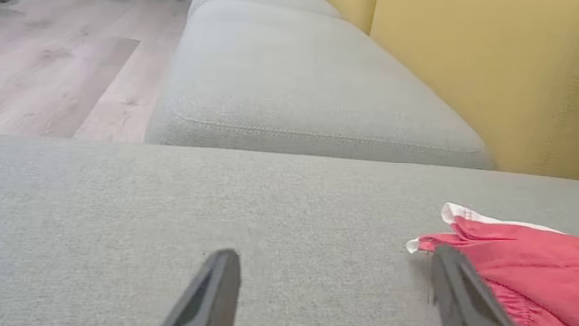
Distance between the spot at pixel 117,242 and the spot at pixel 24,65 please
[1] 1816 mm [2] 3082 mm [3] 8876 mm [4] 5230 mm
1
Is the spot at pixel 275,84 or the spot at pixel 262,156 the nearer one?
[1] the spot at pixel 275,84 [2] the spot at pixel 262,156
2
Depth of the spot at pixel 335,251 from the viewer?
[1] 226 mm [2] 374 mm [3] 619 mm
2
Tell me the distance from the viewpoint to the spot at pixel 117,242.
[1] 357 mm [2] 120 mm [3] 70 mm [4] 207 mm
1
i need the depth for the spot at pixel 24,65
[1] 209 mm [2] 436 mm [3] 910 mm [4] 1900 mm
4
I want to know how far the spot at pixel 103,6 is from the camera.
[1] 1723 mm [2] 3092 mm
2
How far does the spot at pixel 280,3 lie from the point of view of this shot?
[1] 3221 mm [2] 460 mm [3] 1684 mm [4] 880 mm
3
